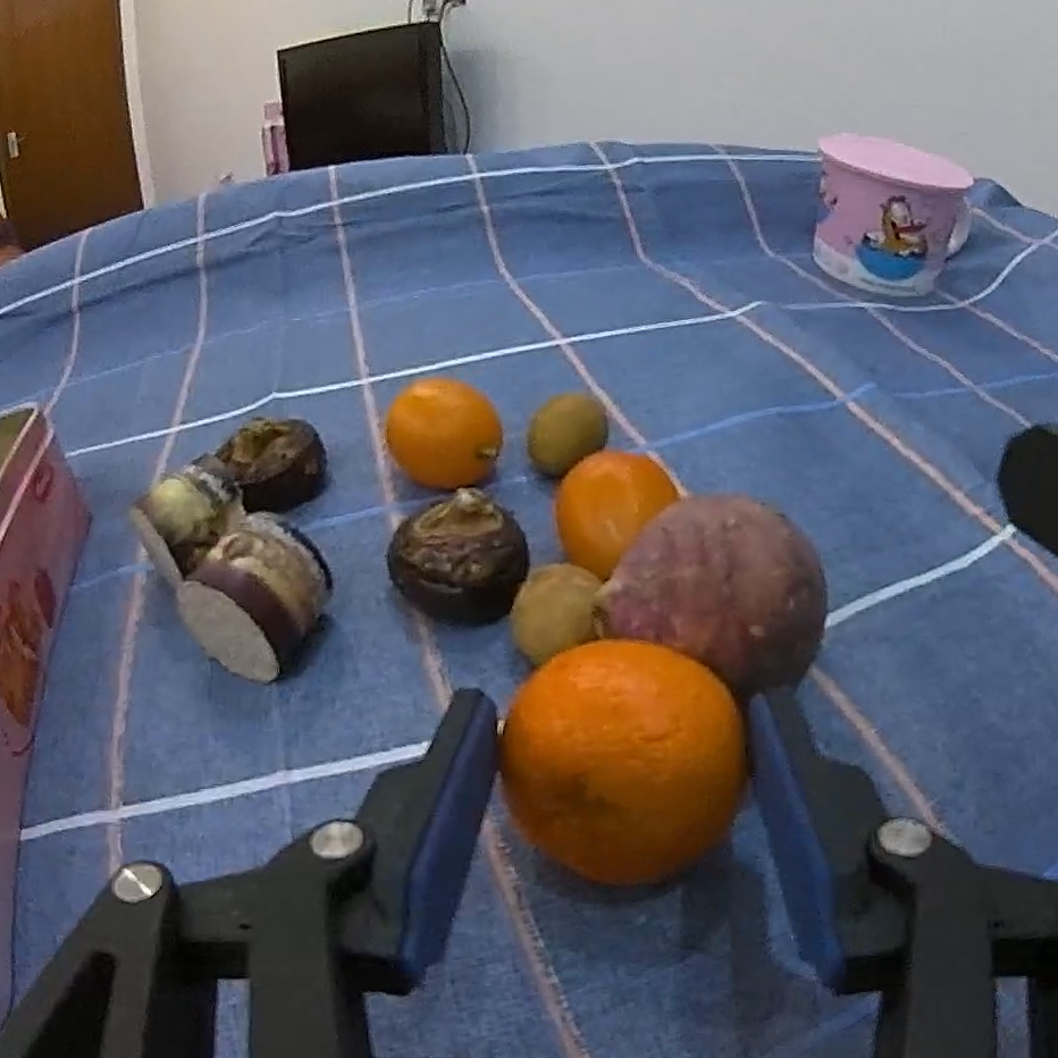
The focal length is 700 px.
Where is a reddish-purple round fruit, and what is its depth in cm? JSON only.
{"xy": [721, 589], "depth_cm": 13.2}
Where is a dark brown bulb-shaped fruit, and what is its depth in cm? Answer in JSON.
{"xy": [460, 555], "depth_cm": 17.0}
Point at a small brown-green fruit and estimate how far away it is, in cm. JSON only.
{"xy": [556, 612], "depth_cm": 15.6}
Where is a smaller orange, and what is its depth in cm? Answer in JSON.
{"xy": [613, 510], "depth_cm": 17.5}
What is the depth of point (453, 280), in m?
0.365
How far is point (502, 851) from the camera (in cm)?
12.9
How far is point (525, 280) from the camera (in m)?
0.369
